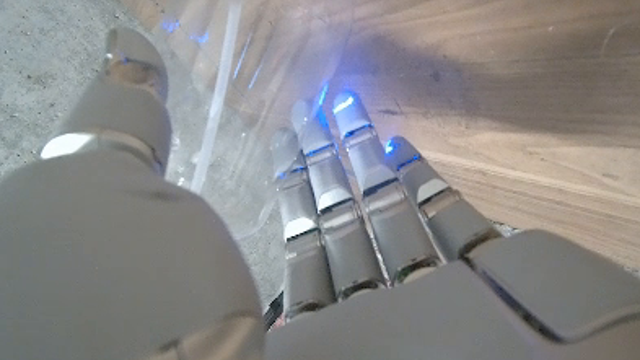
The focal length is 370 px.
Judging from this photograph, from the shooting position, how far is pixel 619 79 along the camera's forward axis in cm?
12.1

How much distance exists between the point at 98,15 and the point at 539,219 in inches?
29.85

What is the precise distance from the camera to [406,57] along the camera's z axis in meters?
0.202

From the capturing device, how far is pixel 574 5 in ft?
0.376

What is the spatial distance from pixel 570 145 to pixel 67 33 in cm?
77.7

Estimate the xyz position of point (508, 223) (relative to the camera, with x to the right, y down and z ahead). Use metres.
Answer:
(0.146, 0.031, 0.267)

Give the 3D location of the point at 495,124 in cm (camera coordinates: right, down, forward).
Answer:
(9.5, -2.7, 19.0)

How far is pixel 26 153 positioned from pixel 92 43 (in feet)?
0.691

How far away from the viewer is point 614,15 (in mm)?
108

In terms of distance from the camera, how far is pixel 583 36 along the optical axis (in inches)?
4.71

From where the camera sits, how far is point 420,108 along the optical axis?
232mm

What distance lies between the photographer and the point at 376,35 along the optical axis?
0.673 feet

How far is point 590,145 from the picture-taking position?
15.3 cm

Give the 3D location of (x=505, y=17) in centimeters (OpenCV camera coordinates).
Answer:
(7.1, -5.7, 13.7)

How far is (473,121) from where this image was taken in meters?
0.202
